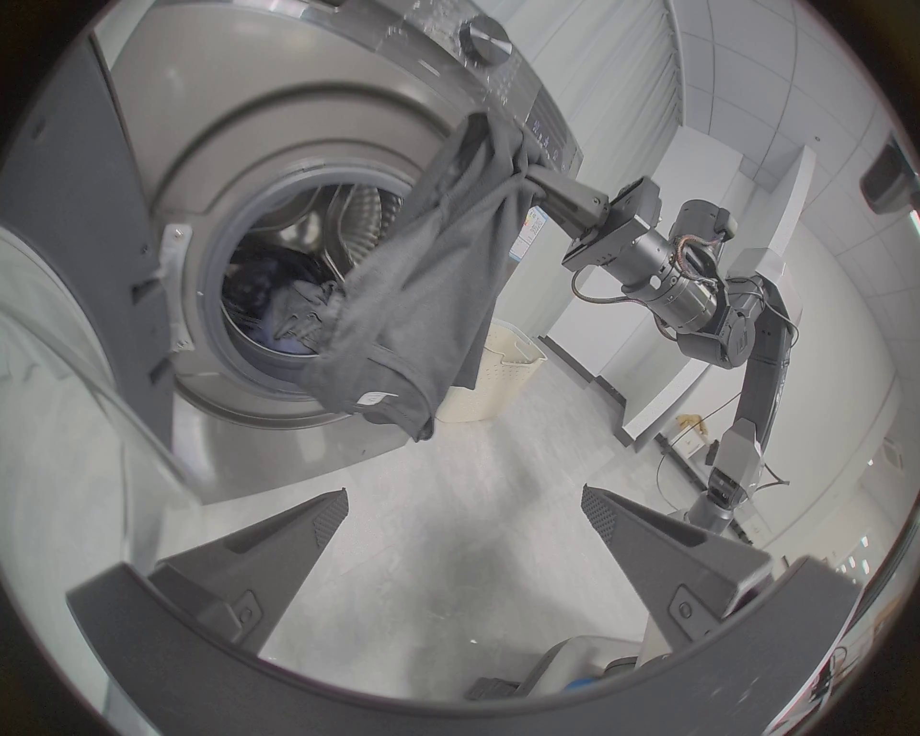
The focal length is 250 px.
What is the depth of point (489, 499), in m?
0.74
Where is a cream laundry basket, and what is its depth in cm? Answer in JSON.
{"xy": [512, 351], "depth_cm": 108.3}
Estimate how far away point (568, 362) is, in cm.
250.4
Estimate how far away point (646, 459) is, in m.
1.66
